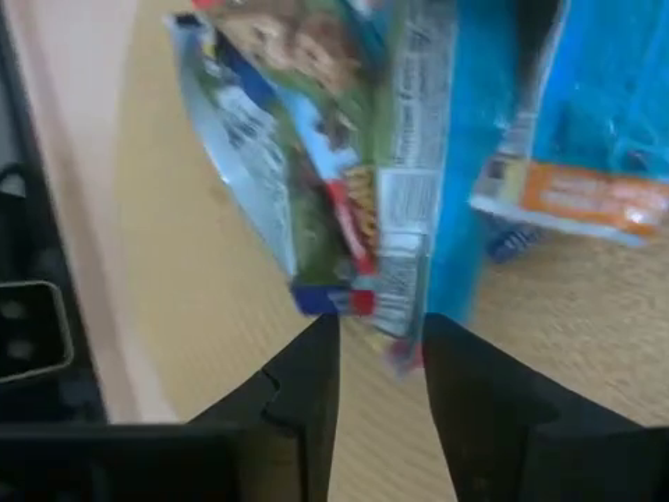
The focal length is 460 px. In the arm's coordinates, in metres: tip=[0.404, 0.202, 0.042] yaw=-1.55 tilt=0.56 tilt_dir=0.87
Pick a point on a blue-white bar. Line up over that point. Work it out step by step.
Blue-white bar: pixel (396, 299)
Going straight down, the gripper lands at: (395, 326)
Error right in the image ≈ 0.001 m
Error up in the image ≈ 0.007 m
Image right, in the arm's axes = (cos(yaw), sin(yaw)) = (cos(-1.55), sin(-1.55)) = (0.021, -1.000)
Image up, in the arm's axes = (-sin(yaw), cos(yaw)) = (1.000, 0.021)
Move = error right × image right + error up × image up = 0.001 × (0.021, -1.000) + 0.007 × (1.000, 0.021) = (0.007, -0.001) m
Goal = tip + move = (0.404, 0.202) + (0.007, -0.001) = (0.411, 0.201) m
Distance to move = √(0.007² + (-0.001)²) = 0.007 m
Lined up already (within 0.02 m)? 0.007 < 0.02, so yes
